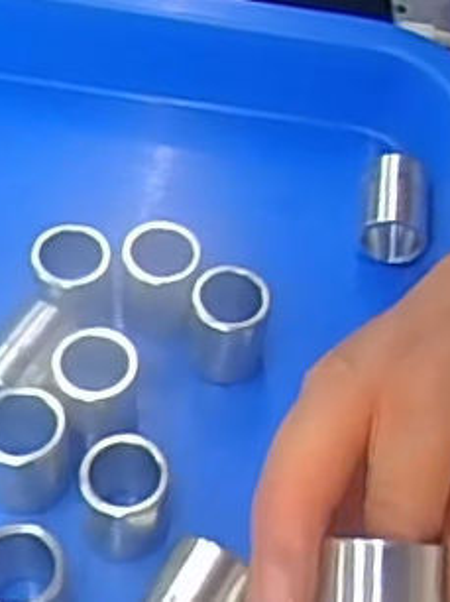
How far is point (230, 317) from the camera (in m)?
0.32
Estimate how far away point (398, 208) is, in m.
0.37
